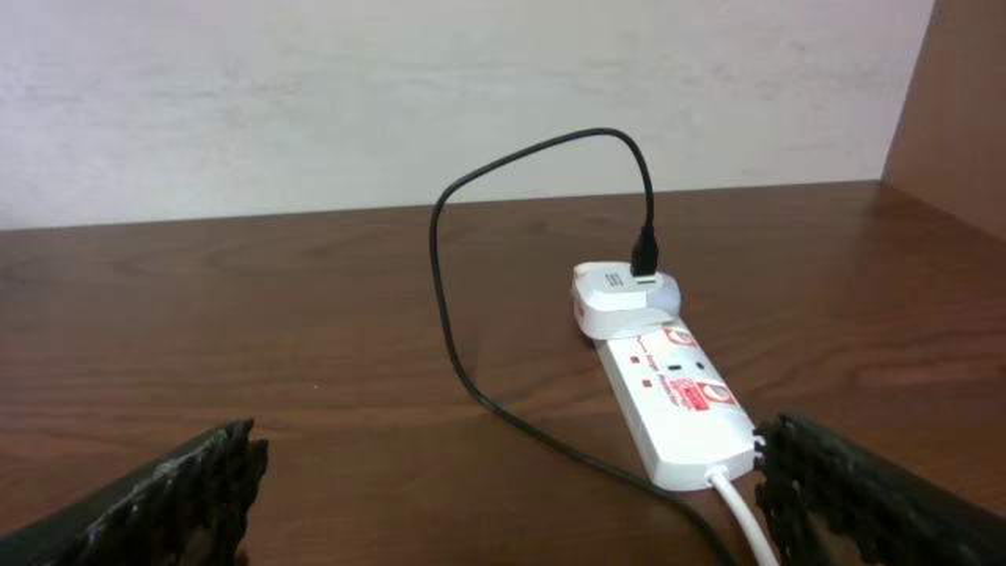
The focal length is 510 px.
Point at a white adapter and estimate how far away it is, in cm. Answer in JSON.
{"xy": [626, 305], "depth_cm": 33.5}
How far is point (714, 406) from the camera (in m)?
0.286
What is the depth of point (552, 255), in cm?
49.3
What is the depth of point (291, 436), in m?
0.314
